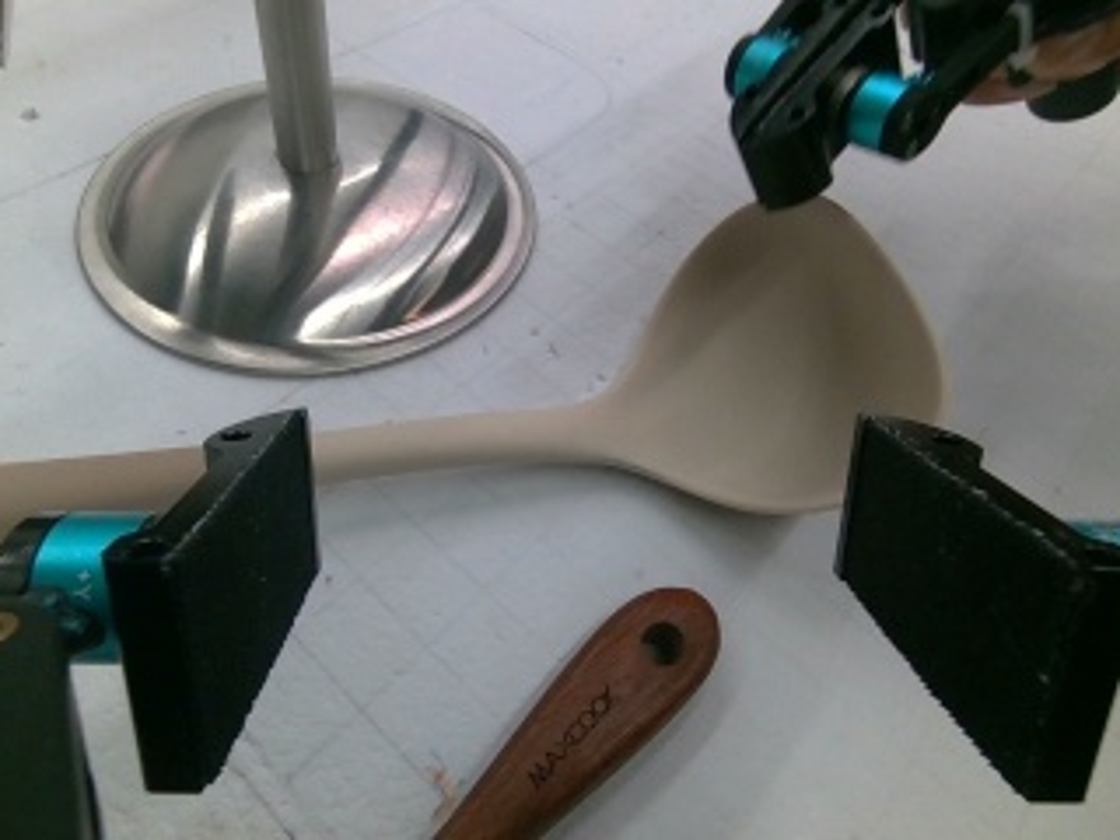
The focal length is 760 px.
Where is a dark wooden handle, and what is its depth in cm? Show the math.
Location: (586, 712)
Opposite edges: (544, 693), (619, 767)
Apparent span = sqrt((619 - 544)^2 + (767 - 693)^2) = 105 px
Real span ≈ 2.1 cm
Distance from the camera = focal length * real span / apparent span = 760 * 2.1 / 105 = 15.2 cm
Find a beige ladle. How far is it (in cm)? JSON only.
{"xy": [792, 376], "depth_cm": 20.0}
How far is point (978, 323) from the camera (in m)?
0.255
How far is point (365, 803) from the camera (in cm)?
15.4
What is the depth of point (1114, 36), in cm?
17.8
